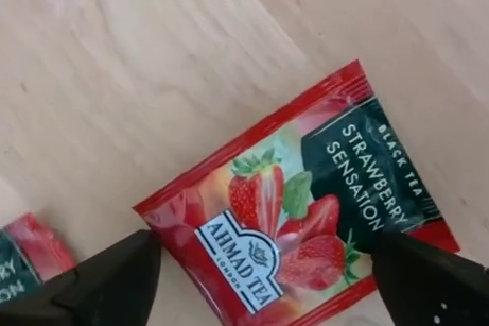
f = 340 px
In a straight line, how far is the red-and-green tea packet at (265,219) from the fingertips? 32 millimetres.
